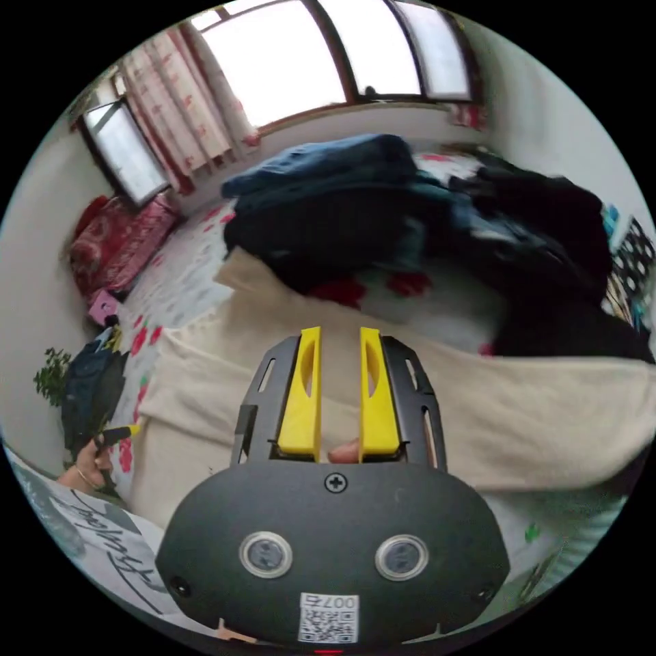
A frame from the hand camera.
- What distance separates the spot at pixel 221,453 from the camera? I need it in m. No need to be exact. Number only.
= 0.25
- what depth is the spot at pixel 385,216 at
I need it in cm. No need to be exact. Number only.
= 22
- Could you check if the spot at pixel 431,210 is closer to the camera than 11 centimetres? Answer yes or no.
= no
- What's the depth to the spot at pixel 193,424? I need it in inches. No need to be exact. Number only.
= 11
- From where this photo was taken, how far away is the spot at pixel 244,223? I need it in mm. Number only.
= 284
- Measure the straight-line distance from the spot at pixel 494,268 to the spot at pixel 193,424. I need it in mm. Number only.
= 574
